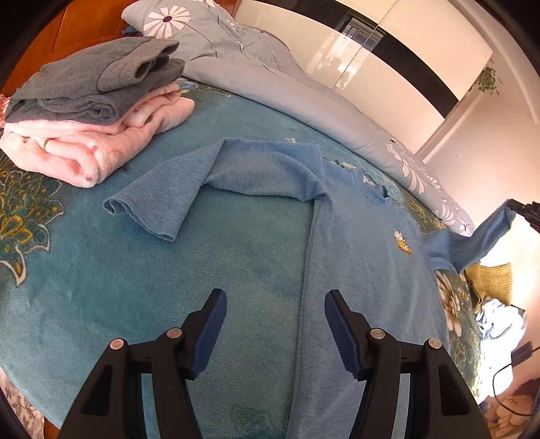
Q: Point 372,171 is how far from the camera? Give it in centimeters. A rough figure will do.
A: Roughly 52 cm.
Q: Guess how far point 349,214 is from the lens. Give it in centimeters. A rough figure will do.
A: Depth: 31 cm.
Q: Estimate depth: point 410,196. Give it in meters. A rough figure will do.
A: Point 410,196 sits about 0.59 m away.
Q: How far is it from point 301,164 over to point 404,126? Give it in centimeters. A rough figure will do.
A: They're about 184 cm apart.
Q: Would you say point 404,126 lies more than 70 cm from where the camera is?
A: yes
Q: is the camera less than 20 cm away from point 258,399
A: yes
